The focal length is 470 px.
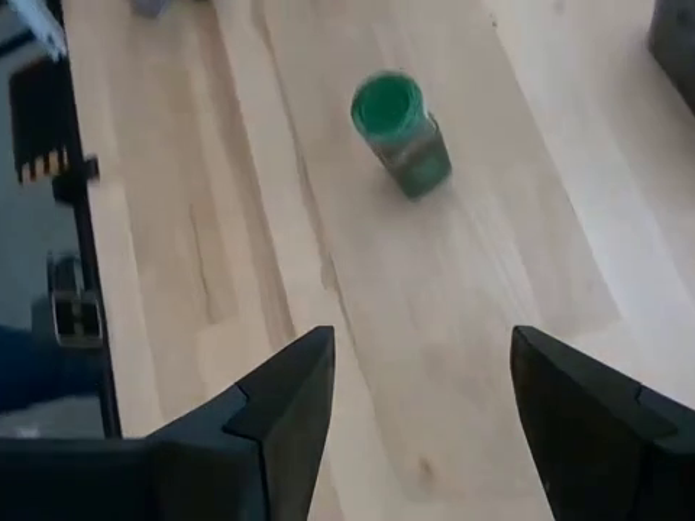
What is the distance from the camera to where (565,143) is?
0.34 metres

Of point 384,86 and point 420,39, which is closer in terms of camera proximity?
point 384,86

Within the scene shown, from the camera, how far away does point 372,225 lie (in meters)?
0.38

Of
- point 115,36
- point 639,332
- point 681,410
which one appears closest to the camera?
point 681,410

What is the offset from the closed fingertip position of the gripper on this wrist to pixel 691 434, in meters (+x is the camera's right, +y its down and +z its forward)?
(0.026, 0.004, -0.052)

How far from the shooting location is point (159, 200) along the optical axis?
0.46m

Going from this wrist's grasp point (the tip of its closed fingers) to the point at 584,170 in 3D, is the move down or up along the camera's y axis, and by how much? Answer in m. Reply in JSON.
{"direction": "up", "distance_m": 0.086}

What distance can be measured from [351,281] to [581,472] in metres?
0.31

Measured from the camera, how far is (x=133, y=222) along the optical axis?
0.46 metres

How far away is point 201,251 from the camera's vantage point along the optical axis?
1.418 feet

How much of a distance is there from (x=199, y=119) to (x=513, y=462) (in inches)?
15.91

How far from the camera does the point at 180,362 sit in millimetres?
419

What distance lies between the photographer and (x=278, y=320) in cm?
39.5

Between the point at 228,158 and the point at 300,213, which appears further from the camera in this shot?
the point at 228,158

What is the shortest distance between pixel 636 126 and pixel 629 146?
0.02 meters

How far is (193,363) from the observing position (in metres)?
0.41

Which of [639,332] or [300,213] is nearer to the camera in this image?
[639,332]

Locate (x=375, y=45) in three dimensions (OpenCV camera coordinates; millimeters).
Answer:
(25, -189, 411)

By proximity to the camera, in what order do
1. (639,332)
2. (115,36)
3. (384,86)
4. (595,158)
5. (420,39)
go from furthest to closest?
1. (115,36)
2. (420,39)
3. (595,158)
4. (639,332)
5. (384,86)

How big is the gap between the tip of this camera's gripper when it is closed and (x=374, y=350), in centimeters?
26.0

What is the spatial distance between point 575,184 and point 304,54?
266 mm

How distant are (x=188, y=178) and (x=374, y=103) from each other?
23.8cm

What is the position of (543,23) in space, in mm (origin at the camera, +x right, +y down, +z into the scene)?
(157, -190, 364)

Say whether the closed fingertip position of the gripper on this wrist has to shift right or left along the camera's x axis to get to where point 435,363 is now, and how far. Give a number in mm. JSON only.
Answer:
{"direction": "right", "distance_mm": 48}

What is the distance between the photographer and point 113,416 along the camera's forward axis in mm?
432

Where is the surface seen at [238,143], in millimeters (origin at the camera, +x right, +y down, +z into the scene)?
(-100, -108, 441)
